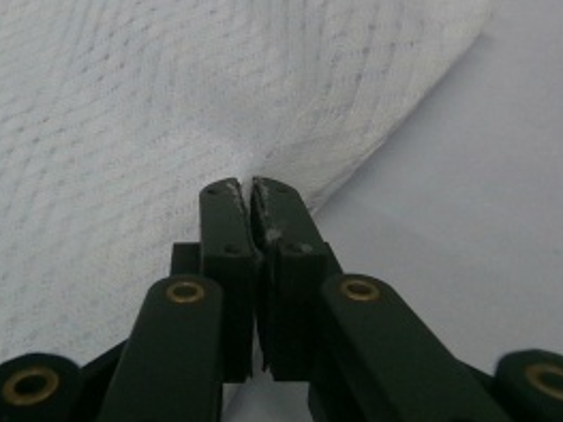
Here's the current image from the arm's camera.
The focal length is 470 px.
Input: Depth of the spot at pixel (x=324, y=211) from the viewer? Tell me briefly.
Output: 10.5 centimetres from the camera.
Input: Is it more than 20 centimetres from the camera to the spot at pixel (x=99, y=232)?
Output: no
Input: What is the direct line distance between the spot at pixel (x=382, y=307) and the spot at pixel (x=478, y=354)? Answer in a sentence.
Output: The distance is about 4.6 centimetres.
